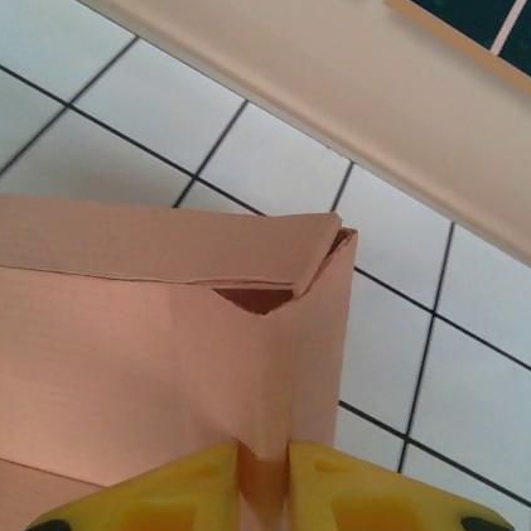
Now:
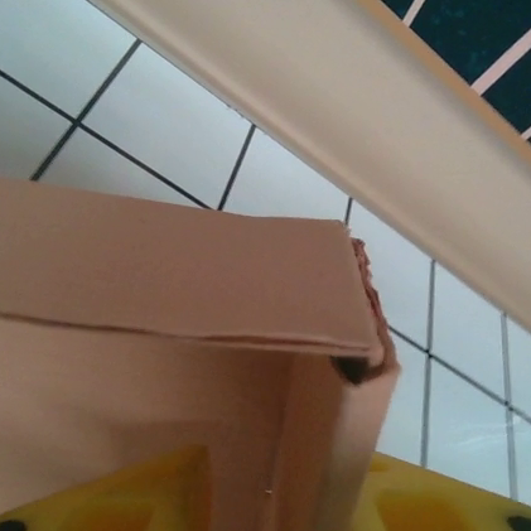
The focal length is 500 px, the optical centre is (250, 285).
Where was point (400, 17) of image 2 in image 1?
[487, 47]
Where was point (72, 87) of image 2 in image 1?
[193, 148]
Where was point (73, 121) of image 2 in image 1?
[193, 176]
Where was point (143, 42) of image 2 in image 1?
[248, 100]
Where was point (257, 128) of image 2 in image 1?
[357, 164]
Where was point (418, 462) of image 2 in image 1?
[529, 484]
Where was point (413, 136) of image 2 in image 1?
[514, 157]
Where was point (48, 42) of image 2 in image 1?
[173, 113]
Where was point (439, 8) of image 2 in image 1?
[527, 34]
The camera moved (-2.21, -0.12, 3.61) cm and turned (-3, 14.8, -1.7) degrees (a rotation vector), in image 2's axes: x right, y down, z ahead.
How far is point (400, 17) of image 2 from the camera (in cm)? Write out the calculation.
Match in image 1: (487, 47)
Lens distortion: small
Without the rotation = (487, 47) rotated by (3, -14.8, 1.7) degrees = (354, 41)
Shift in x = 354 - 400 = -46 px
Pixels from centre = 354 - 250 = 104 px
Depth = (focal length · move right - pixels from centre · move ahead) / shift = (500 · (-2.21) - 104 · 3.61) / (-46) = (-1105 - 375.44) / (-46) = -1480.44 / (-46) = 32.2 cm
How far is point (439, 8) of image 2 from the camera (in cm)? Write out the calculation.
Match in image 1: (527, 34)
Lens distortion: small
Without the rotation = (527, 34) rotated by (3, -14.8, 1.7) degrees = (388, 34)
Shift in x = 388 - 439 = -51 px
Pixels from centre = 388 - 250 = 138 px
Depth = (focal length · move right - pixels from centre · move ahead) / shift = (500 · (-2.21) - 138 · 3.61) / (-51) = (-1105 - 498.18) / (-51) = -1603.18 / (-51) = 31.4 cm
